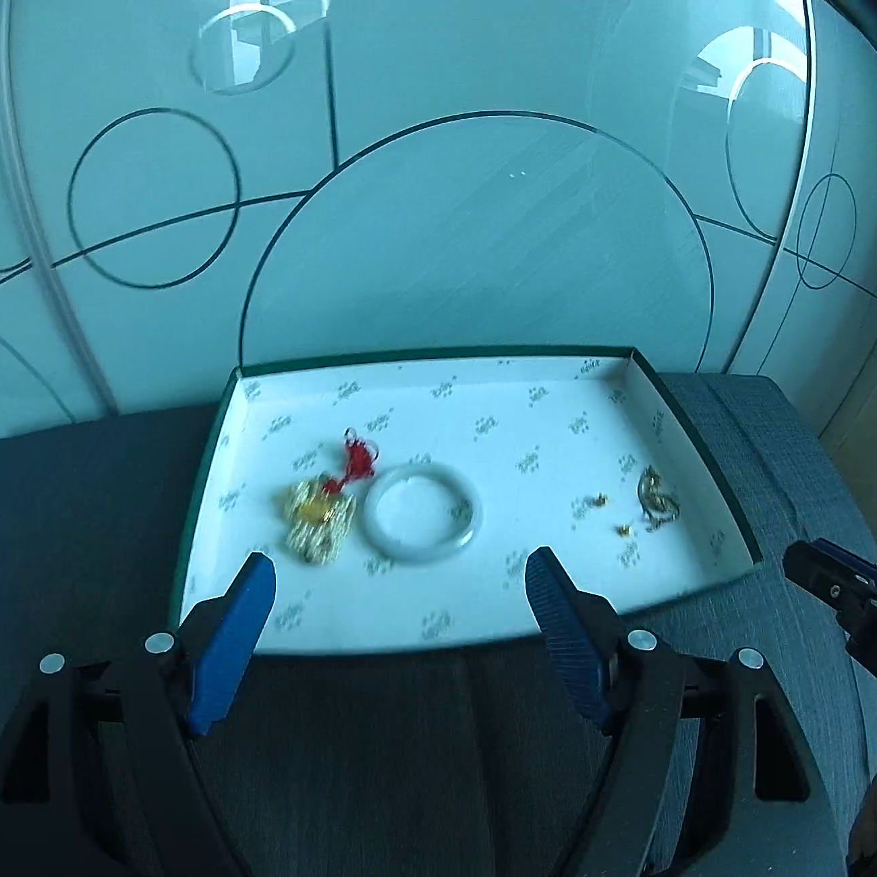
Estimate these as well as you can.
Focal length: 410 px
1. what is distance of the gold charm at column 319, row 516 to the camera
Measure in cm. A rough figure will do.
Around 23 centimetres.
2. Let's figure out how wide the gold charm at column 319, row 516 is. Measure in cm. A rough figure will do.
Around 4 centimetres.
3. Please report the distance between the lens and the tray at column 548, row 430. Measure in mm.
Around 290 millimetres.
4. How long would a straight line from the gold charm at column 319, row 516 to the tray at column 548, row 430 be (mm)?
Around 173 millimetres.
